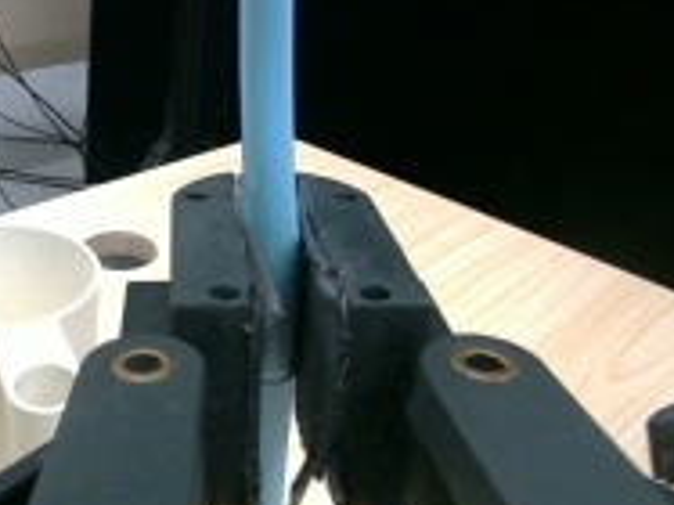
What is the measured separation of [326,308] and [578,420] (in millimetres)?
28

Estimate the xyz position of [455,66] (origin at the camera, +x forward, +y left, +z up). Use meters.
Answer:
(1.246, -0.180, 0.290)

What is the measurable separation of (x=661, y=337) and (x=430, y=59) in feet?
2.797

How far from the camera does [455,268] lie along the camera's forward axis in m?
0.524

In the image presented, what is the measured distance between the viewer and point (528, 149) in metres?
1.232

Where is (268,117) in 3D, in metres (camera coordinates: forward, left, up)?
(0.092, 0.008, 0.016)

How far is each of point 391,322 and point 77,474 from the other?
0.036 meters

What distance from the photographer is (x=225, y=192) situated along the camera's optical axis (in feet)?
0.365

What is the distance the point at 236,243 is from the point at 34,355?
0.163m

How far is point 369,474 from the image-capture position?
0.088 m

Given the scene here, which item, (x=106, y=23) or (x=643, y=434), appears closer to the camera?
(x=643, y=434)

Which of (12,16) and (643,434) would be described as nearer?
(643,434)

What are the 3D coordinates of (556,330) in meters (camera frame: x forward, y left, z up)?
(0.477, -0.122, -0.043)

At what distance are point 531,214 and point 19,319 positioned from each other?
1.043 metres

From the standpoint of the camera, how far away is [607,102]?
114.5cm

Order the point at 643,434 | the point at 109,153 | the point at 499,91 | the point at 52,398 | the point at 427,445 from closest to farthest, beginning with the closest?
the point at 427,445, the point at 52,398, the point at 643,434, the point at 499,91, the point at 109,153

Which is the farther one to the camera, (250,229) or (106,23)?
(106,23)

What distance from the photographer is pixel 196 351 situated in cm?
7.3

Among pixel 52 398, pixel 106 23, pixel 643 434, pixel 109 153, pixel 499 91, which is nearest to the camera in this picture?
pixel 52 398

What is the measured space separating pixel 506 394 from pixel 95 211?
0.491m

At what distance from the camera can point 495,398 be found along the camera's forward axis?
0.071m

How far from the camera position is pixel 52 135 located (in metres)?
2.103

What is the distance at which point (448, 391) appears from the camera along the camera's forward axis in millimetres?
71
